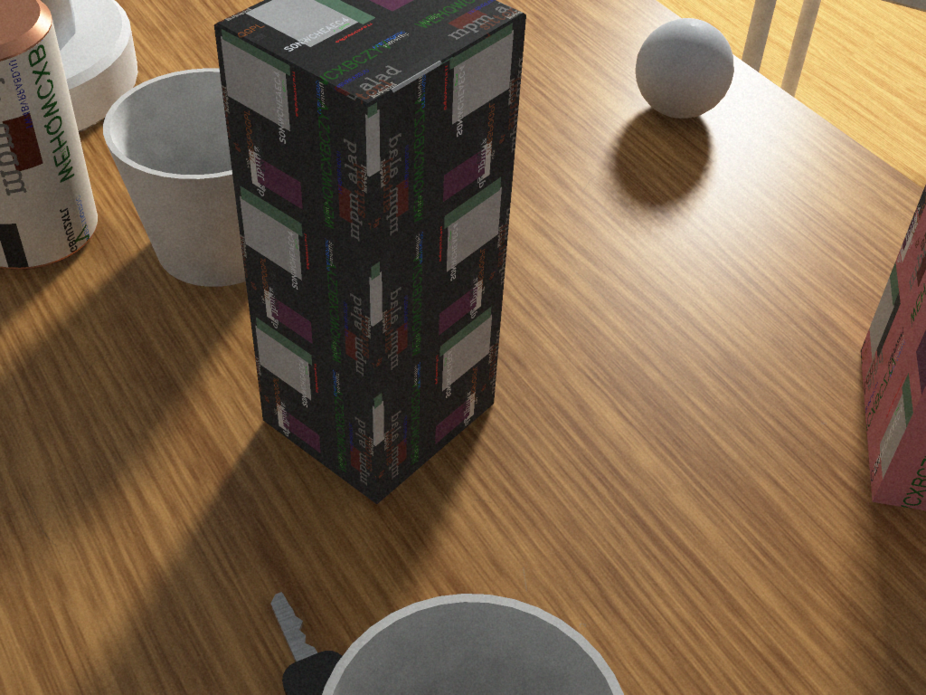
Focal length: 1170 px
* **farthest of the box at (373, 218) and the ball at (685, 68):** The ball.
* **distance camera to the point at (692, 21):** 67 cm.
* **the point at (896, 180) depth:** 66 cm.
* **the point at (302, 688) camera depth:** 42 cm.
